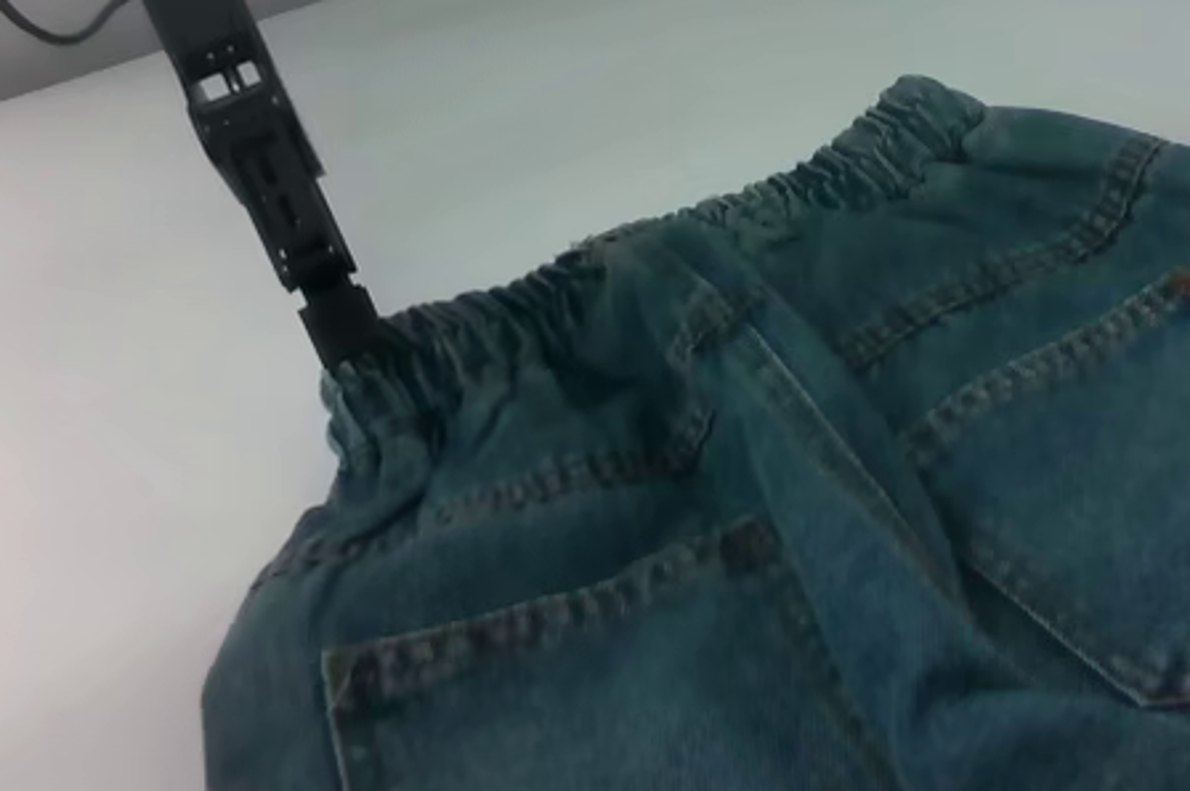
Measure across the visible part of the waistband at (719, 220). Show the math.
Actual size ≈ 22.6 cm
Edge pixels: (331, 410), (971, 98)
Size in pixels = sqrt((971 - 331)^2 + (410 - 98)^2) = 712 px
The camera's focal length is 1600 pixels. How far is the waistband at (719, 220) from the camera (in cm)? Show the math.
Distance from the camera = focal length * actual size / size in pixels = 1600 * 22.6 / 712 = 50.8 cm
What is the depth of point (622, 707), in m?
0.364
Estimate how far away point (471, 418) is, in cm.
45.9
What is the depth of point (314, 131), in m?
0.688
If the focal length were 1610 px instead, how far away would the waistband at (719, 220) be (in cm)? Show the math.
Distance from the camera = focal length * actual size / size in pixels = 1610 * 22.6 / 712 = 51.1 cm
